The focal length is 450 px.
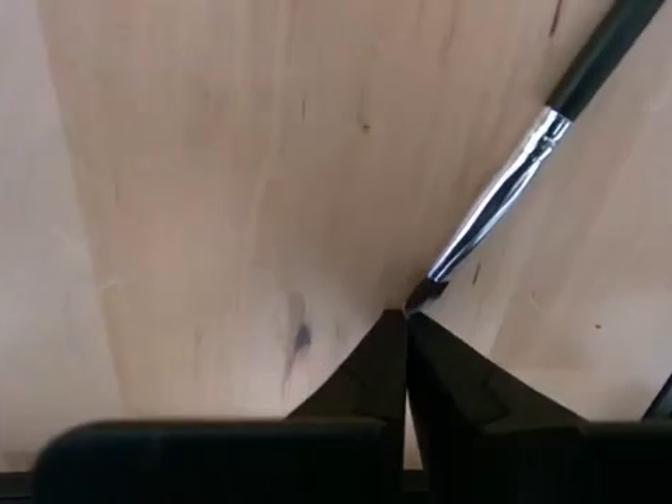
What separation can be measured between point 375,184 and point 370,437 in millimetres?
53

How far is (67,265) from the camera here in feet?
0.285

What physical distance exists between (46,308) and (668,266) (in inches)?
5.12

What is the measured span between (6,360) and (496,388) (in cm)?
10.0

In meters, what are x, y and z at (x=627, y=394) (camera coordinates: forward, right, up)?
(0.116, 0.079, -0.038)

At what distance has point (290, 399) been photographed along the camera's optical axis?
110mm

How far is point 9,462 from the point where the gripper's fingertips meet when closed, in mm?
105

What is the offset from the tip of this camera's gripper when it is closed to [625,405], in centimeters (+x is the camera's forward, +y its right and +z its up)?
(1.1, 6.3, -2.2)

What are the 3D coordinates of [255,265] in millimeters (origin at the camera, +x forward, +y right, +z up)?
(88, -15, -3)

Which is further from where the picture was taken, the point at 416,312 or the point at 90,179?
the point at 416,312

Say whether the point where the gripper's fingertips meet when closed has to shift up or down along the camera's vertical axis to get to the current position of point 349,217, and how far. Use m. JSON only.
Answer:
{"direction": "up", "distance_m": 0.026}

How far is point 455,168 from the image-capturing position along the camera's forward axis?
8.1 centimetres

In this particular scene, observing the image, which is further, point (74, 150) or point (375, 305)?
point (375, 305)

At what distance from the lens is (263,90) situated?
0.234ft

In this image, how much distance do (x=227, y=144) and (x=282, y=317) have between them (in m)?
0.037

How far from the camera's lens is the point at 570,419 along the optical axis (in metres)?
0.057

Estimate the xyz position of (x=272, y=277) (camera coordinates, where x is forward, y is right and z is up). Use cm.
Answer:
(9.0, -1.2, -0.5)

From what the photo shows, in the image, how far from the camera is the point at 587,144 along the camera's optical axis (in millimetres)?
80

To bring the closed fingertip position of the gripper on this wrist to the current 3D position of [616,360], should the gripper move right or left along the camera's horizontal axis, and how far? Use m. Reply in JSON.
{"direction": "right", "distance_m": 0.053}

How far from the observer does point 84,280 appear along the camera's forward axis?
0.291 feet

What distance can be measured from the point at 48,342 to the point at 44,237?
0.026 meters

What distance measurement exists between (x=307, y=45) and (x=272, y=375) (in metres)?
0.070

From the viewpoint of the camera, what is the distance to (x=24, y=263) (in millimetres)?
87

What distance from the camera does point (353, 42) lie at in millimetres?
70
